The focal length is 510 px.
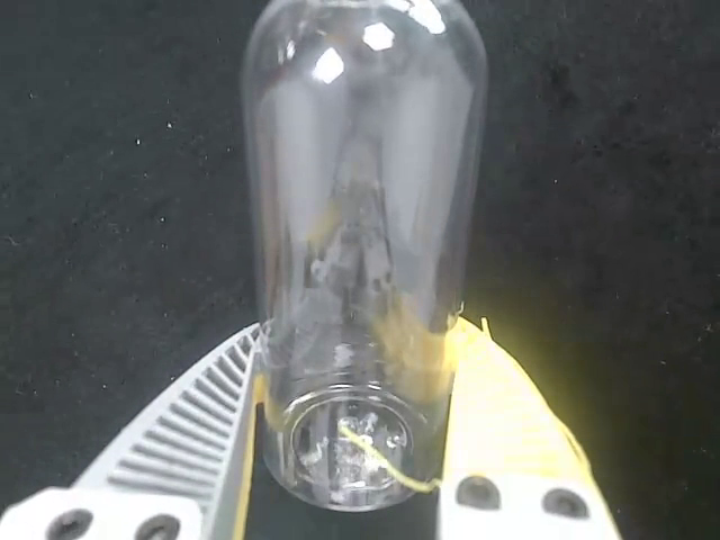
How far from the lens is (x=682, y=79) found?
23.4 centimetres

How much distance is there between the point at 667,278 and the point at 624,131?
70mm

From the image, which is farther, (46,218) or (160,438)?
(46,218)

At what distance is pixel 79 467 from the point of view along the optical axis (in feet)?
0.761

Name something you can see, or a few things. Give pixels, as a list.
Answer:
- clear plastic bottle [366, 201]

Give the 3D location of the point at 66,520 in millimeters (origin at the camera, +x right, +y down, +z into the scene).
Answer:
(-39, 36, 71)

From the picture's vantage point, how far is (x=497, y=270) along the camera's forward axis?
0.232 m

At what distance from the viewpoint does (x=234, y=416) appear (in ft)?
0.323

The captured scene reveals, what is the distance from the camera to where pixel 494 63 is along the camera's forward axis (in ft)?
0.797

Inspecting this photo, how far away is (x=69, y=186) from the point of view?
0.815 ft

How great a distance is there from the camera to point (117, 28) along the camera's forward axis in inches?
10.11

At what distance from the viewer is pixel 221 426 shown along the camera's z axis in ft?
0.312

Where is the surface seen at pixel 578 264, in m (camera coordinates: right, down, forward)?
(0.105, 0.001, 0.231)

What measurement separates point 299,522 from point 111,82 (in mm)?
226

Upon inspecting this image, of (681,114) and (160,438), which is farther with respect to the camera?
(681,114)

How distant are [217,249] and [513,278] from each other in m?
0.138

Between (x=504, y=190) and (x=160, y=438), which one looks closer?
(x=160, y=438)

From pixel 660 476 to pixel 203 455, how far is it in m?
0.215
